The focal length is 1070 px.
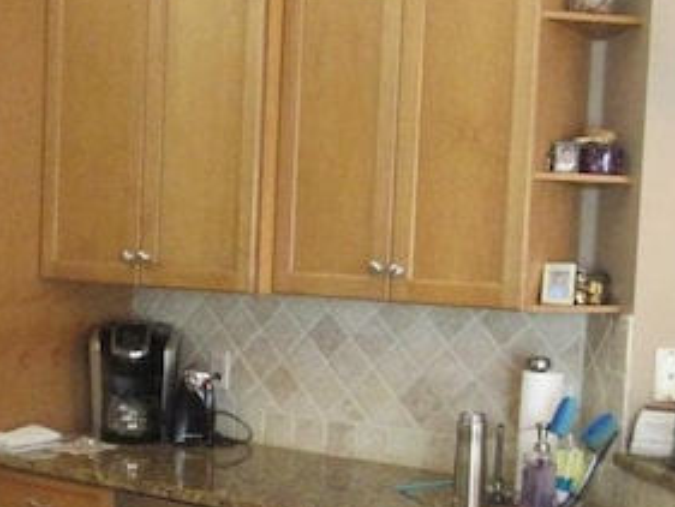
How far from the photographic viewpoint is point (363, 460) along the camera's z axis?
302 cm

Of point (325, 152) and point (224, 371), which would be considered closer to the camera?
point (325, 152)

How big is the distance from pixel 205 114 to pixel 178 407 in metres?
0.87

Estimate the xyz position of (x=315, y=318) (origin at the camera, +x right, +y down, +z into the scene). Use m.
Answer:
(-0.06, 0.19, 3.14)

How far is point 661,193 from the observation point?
2501 millimetres

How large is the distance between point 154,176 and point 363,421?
91 cm

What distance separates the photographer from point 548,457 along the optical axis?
2.42 m

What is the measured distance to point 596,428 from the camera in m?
2.44

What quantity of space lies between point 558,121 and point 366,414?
1.01 m

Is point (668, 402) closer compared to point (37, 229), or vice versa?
point (668, 402)

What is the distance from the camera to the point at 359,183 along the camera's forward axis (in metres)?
2.70

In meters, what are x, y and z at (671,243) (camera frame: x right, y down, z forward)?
(0.78, -0.02, 2.50)

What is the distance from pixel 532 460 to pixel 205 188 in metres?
1.12

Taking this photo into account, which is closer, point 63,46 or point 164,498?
point 164,498

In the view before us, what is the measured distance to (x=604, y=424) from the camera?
245 centimetres

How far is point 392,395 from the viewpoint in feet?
9.83

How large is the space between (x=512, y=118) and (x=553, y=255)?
1.16 feet

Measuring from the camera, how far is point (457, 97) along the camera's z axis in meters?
2.57

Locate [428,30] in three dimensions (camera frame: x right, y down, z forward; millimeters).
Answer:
(219, -530, 2612)

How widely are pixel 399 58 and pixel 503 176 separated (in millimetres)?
400

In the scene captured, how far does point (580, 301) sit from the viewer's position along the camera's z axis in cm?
253
